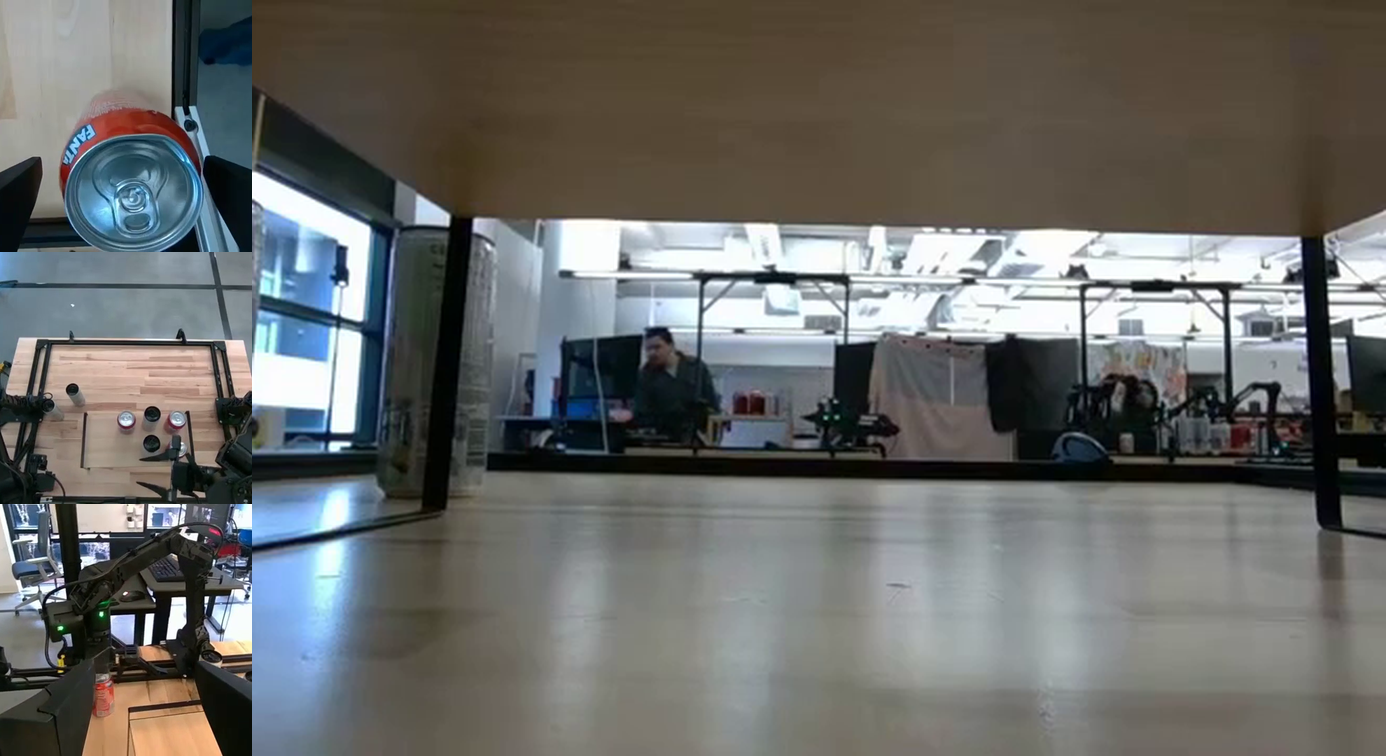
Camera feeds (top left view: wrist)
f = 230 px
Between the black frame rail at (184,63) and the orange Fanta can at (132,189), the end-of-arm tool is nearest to the orange Fanta can.
